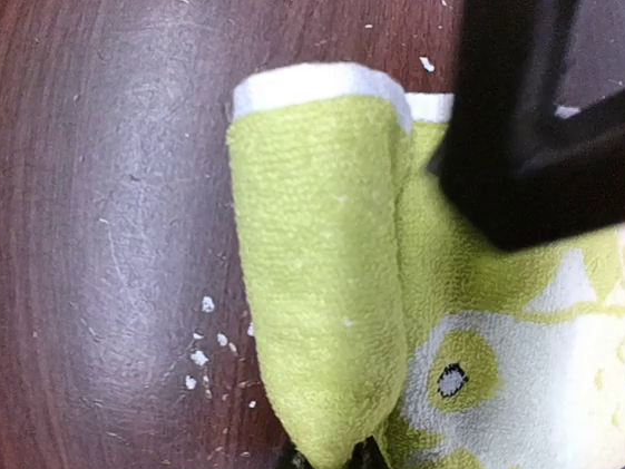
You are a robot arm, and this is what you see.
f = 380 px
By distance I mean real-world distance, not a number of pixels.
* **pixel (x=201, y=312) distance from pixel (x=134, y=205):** 33 millimetres
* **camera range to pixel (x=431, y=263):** 88 millimetres
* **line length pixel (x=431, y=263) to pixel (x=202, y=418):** 75 millimetres
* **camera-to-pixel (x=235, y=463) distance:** 96 millimetres
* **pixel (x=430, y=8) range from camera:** 95 millimetres
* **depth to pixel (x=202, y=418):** 94 millimetres
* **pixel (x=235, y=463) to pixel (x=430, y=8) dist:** 147 millimetres
